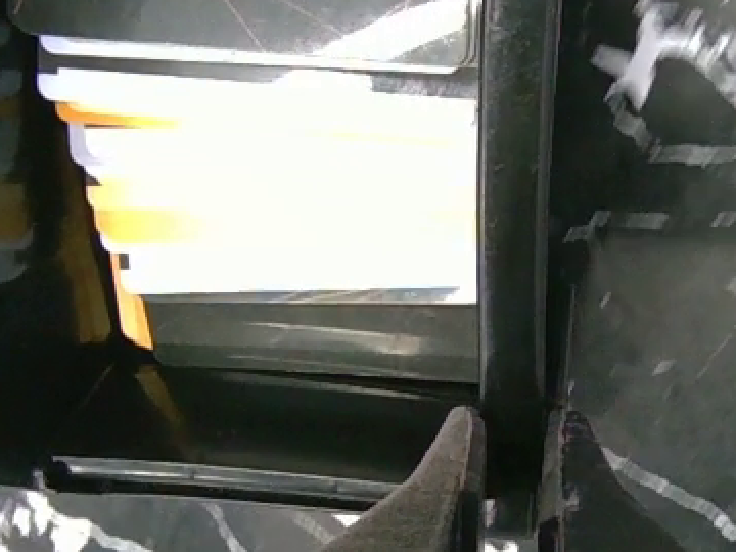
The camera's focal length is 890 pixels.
From the lens, pixel (485, 324) is about 13.5 cm away.
A straight line from pixel (172, 508) to pixel (698, 144) would be 19.7 cm long.
Between pixel (172, 508) and pixel (46, 262), the greater distance from the camera belongs to pixel (172, 508).
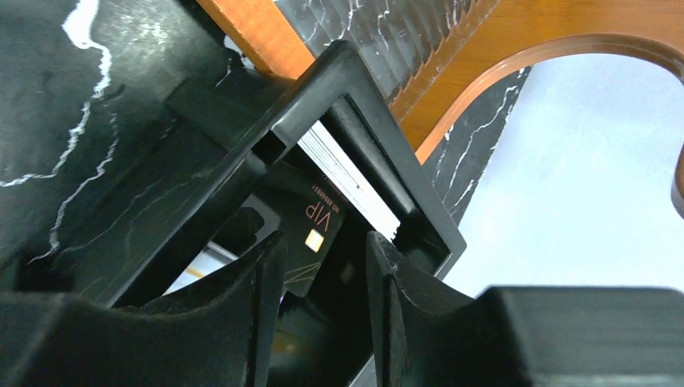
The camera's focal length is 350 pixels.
From the lens, pixel (364, 106) is about 10.0 cm away.
A straight line from pixel (390, 192) to pixel (25, 240) would be 13.9 cm long.
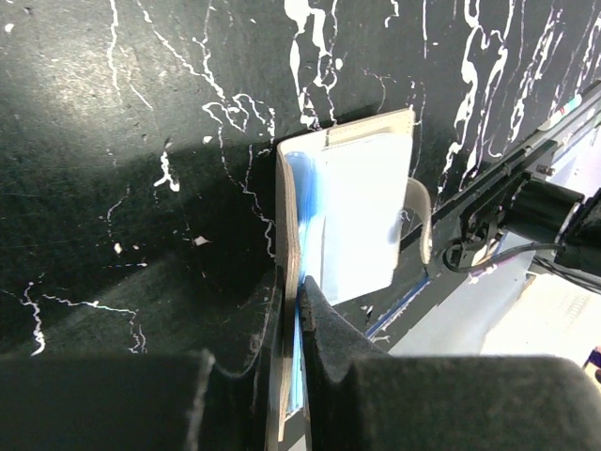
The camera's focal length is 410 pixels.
From the lens, pixel (69, 30) is about 10.6 cm away.
A straight line from pixel (563, 339) to pixel (143, 19) would be 79.8 cm long.
